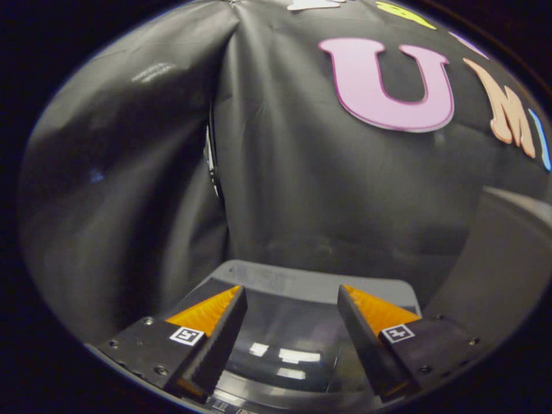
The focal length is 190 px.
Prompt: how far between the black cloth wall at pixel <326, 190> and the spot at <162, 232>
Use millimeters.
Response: 314

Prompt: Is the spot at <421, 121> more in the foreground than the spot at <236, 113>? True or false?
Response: True

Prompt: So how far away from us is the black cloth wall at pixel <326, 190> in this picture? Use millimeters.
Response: 292

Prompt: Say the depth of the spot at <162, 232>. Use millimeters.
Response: 314

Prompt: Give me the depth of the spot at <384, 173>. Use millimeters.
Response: 249

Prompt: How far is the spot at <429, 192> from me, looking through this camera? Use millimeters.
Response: 225

